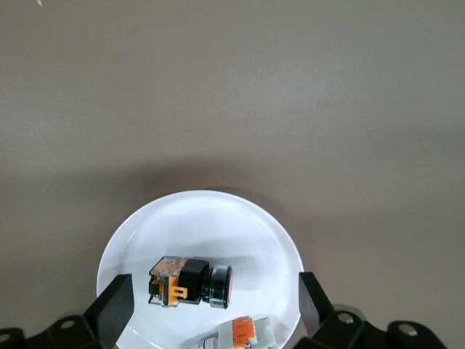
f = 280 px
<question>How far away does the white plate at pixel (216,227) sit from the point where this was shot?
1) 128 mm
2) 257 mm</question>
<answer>2</answer>
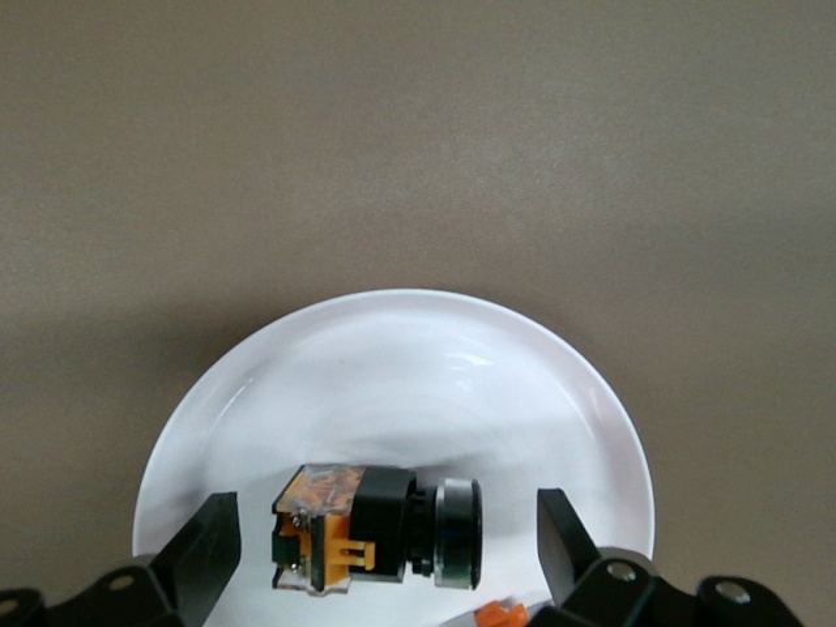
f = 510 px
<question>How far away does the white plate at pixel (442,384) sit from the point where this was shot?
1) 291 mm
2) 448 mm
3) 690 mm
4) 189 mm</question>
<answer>4</answer>
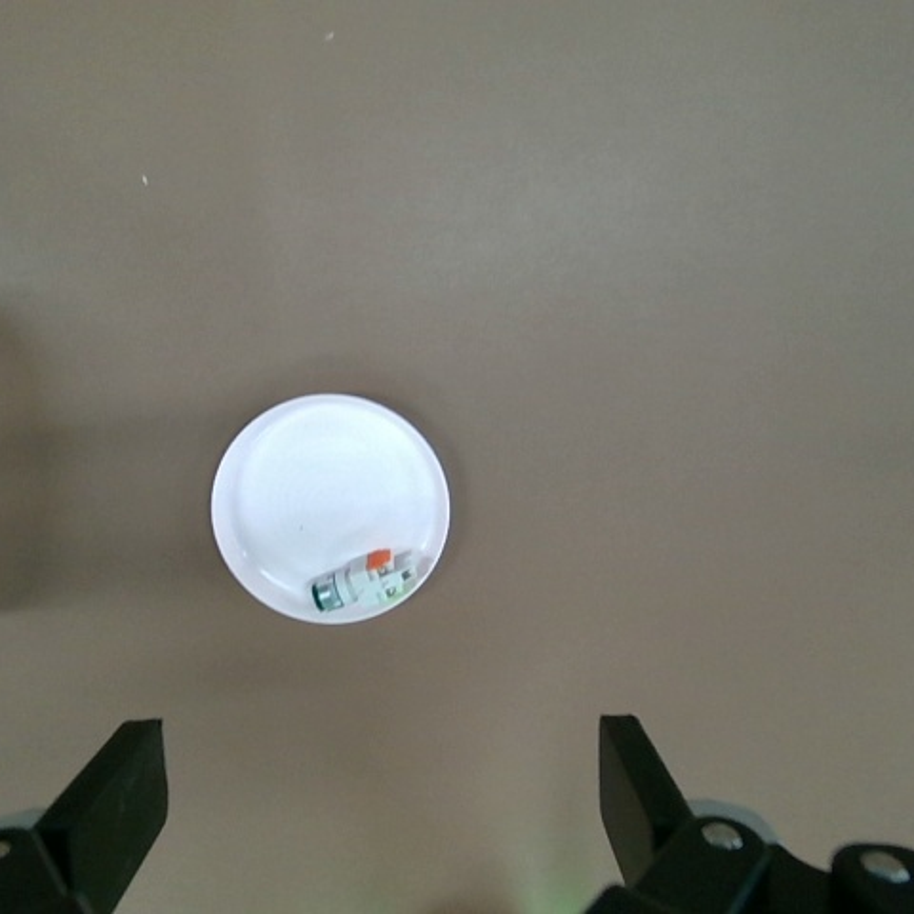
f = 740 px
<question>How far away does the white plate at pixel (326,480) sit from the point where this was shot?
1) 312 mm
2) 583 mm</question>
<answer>2</answer>
